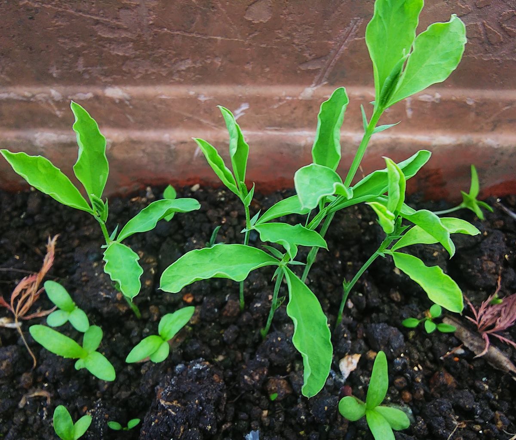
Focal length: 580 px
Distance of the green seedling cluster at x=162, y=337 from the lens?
Roughly 0.184m from the viewpoint.
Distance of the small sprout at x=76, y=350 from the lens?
Roughly 0.180m from the viewpoint.
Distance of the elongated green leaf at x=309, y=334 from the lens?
Roughly 0.154m from the viewpoint.
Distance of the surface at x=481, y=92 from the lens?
Roughly 0.208m from the viewpoint.
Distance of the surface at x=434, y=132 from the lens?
Roughly 0.215m from the viewpoint.
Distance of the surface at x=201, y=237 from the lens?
Roughly 0.214m from the viewpoint.
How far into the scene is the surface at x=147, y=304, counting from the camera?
Maybe 0.203m.
